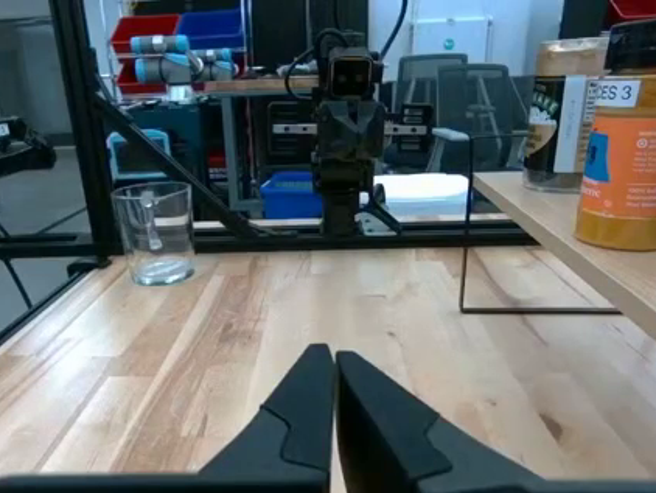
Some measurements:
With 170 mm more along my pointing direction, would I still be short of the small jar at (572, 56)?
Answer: yes
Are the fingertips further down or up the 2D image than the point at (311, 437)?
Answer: up
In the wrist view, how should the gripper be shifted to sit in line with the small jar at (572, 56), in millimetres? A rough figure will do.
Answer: right 197 and up 83
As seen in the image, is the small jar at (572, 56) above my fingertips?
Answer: yes
